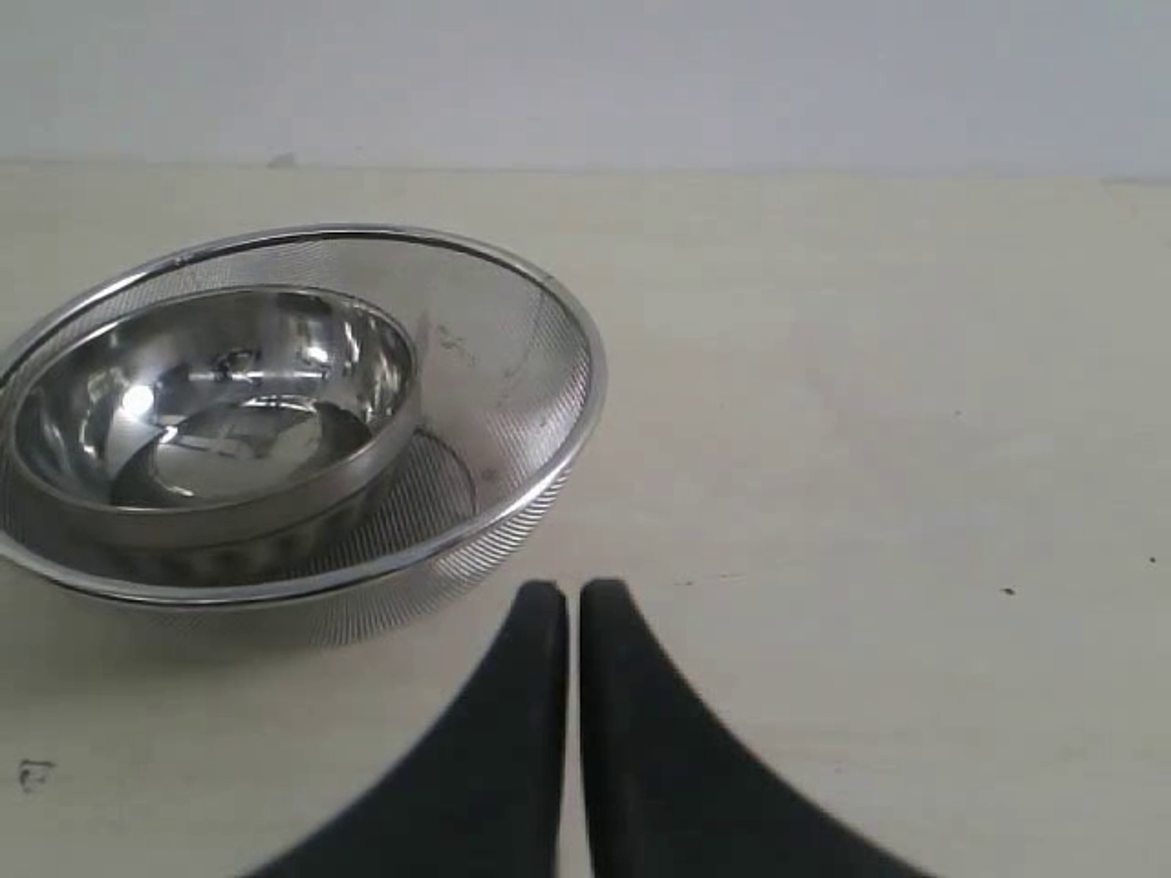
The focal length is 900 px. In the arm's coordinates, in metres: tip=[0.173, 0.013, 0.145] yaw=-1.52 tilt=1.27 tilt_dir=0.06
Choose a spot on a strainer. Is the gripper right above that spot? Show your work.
Strainer: at (509, 348)
Spot straight below the gripper: below the picture
Error right in the picture ≈ -0.029 m
Error up in the picture ≈ 0.222 m
Picture right, in the arm's axes = (cos(yaw), sin(yaw)) = (cos(-1.52), sin(-1.52)) = (0.051, -0.999)
Picture up, in the arm's axes = (-sin(yaw), cos(yaw)) = (0.999, 0.051)
Move = error right · picture right + error up · picture up = -0.029 · (0.051, -0.999) + 0.222 · (0.999, 0.051) = (0.220, 0.040) m
New position = tip + move = (0.173, 0.013) + (0.220, 0.040) = (0.393, 0.053) m
Length of the move = √(0.220² + 0.040²) = 0.224 m
Lined up (within 0.02 m)? 0.224 ≥ 0.02, so no
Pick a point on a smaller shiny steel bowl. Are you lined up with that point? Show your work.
Smaller shiny steel bowl: at (222, 428)
Spot straight below the gripper: below the picture
Error right in the picture ≈ -0.129 m
Error up in the picture ≈ 0.176 m
Picture right, in the arm's axes = (cos(yaw), sin(yaw)) = (cos(-1.52), sin(-1.52)) = (0.051, -0.999)
Picture up, in the arm's axes = (-sin(yaw), cos(yaw)) = (0.999, 0.051)
Move = error right · picture right + error up · picture up = -0.129 · (0.051, -0.999) + 0.176 · (0.999, 0.051) = (0.169, 0.138) m
New position = tip + move = (0.173, 0.013) + (0.169, 0.138) = (0.342, 0.151) m
Length of the move = √(0.169² + 0.138²) = 0.218 m
Lined up (within 0.02 m)? 0.218 ≥ 0.02, so no
